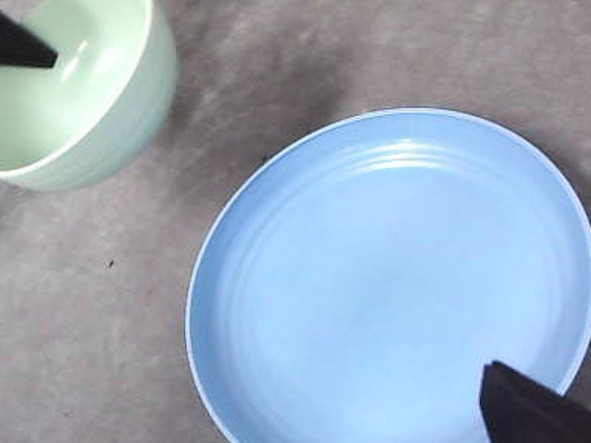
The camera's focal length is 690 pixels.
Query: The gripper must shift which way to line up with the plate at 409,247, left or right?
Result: right
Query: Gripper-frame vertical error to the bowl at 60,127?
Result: down: 3.1 cm
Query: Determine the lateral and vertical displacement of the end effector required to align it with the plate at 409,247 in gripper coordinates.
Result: right: 9.4 cm, down: 7.1 cm
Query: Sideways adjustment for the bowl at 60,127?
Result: left: 10.2 cm
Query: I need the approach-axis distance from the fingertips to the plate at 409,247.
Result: 22.3 cm
